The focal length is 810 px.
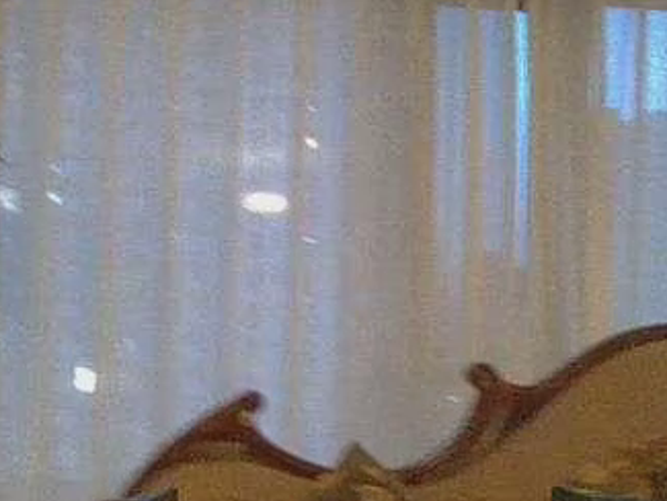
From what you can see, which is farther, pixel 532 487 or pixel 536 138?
pixel 536 138

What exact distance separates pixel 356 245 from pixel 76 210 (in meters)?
0.875

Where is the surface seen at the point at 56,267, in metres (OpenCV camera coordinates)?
(-0.852, 0.056, 2.482)

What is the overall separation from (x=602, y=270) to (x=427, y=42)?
0.941 metres

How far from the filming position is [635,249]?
2712mm

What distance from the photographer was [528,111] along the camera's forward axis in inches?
106.97

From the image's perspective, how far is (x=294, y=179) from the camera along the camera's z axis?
2.597 meters

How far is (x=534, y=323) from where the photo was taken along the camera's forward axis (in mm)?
2641

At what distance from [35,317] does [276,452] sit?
101.6 cm

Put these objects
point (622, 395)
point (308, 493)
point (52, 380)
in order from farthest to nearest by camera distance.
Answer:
point (52, 380) > point (622, 395) > point (308, 493)

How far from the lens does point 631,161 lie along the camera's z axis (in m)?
2.743

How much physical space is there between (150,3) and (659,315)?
6.302 ft

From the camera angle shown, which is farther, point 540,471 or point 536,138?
point 536,138

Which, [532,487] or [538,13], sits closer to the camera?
[532,487]

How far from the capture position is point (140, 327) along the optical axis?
2.496 meters

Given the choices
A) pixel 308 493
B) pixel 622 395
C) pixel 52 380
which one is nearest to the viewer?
pixel 308 493

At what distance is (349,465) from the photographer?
162.7 cm

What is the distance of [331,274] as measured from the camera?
2580 millimetres

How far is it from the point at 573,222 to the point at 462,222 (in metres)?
0.378

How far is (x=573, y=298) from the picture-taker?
266.8 centimetres

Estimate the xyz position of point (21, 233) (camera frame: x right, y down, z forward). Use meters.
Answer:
(-0.957, -0.051, 2.479)

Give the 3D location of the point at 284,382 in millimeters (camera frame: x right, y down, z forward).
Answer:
(-156, 419, 2527)

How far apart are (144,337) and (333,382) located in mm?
606
